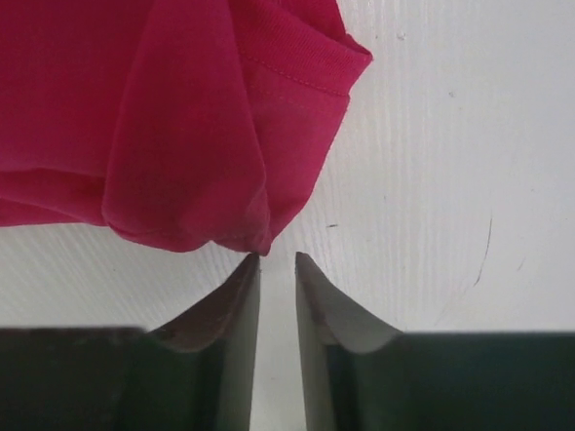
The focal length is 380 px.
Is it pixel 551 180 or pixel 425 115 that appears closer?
pixel 425 115

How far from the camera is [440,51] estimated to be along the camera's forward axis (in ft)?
0.50

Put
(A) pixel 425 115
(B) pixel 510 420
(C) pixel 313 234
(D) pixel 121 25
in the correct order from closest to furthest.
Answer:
(B) pixel 510 420 → (D) pixel 121 25 → (A) pixel 425 115 → (C) pixel 313 234

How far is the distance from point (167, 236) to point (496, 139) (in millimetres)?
154

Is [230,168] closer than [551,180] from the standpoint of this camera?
Yes

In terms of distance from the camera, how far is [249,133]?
0.425 ft

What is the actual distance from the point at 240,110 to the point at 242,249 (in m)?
0.06

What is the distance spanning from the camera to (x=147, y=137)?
12.4 centimetres

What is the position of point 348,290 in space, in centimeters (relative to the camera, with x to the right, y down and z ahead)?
(3.3, 4.1, 21.1)

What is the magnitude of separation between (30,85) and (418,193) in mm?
163

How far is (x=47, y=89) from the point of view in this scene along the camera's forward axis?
0.386 feet

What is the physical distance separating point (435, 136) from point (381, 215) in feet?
0.14

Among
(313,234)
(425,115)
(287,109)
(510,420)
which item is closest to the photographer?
(510,420)

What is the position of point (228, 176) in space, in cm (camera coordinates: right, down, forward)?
(-2.1, -1.4, 13.4)

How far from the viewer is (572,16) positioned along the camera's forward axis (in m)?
0.16

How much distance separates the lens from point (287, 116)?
0.445ft

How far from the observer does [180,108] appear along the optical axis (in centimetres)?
12.2

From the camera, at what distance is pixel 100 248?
6.62 inches

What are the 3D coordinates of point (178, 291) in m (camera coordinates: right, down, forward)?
(-0.054, 0.037, 0.189)

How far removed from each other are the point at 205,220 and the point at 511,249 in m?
0.18

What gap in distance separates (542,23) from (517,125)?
0.139 ft

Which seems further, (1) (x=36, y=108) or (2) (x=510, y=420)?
(1) (x=36, y=108)

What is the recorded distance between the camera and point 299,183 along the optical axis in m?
0.16
